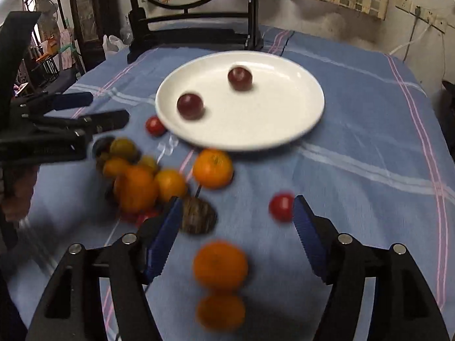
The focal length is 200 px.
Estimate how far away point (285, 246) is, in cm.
17.4
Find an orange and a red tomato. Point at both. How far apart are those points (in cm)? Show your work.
Orange: pixel (219, 266), depth ≈ 13.4 cm
Red tomato: pixel (279, 207), depth ≈ 17.7 cm
Offset across the image ≈ 6.3 cm
Depth offset = 17.7 - 13.4 = 4.3 cm
Total distance = sqrt(offset across the image^2 + depth offset^2) = sqrt(6.3^2 + 4.3^2) = 7.6 cm
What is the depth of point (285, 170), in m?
0.233
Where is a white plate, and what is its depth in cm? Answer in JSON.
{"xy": [283, 105], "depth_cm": 30.6}
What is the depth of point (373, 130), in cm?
27.1
